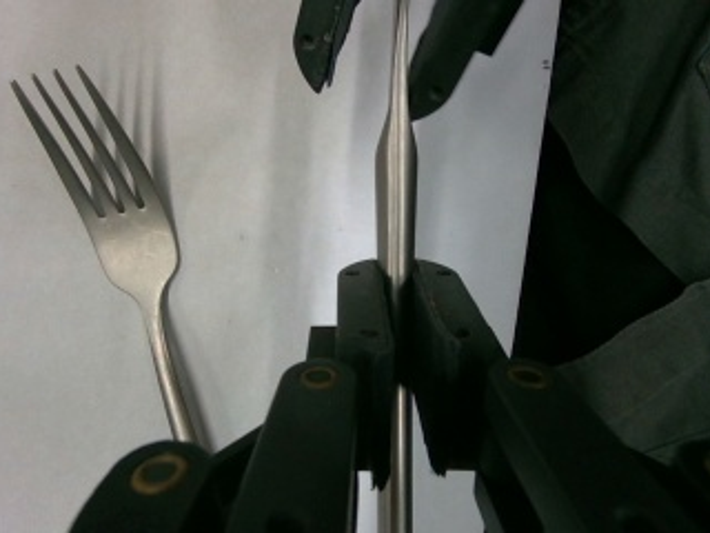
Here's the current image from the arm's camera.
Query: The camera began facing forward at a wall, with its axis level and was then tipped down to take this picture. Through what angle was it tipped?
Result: 84°
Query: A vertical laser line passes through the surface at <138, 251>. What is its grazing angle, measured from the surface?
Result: 89°
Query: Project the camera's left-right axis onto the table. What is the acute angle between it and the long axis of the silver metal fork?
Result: 67°
